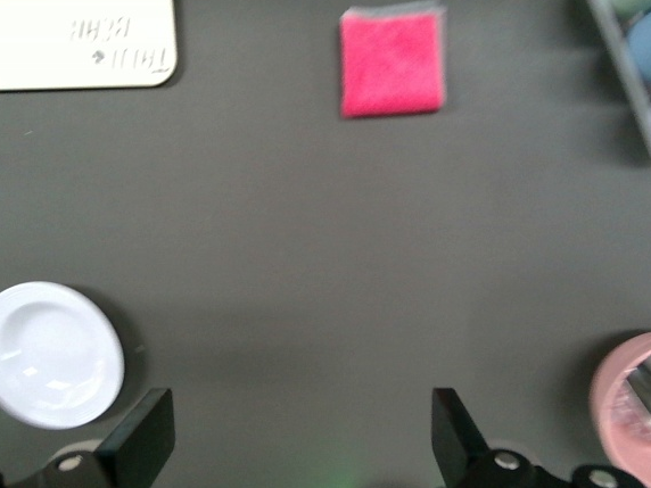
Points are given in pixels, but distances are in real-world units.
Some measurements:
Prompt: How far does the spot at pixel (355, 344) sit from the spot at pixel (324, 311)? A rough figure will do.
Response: around 6 cm

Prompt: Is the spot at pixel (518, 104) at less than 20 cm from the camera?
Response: no

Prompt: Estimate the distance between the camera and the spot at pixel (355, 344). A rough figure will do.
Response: around 60 cm

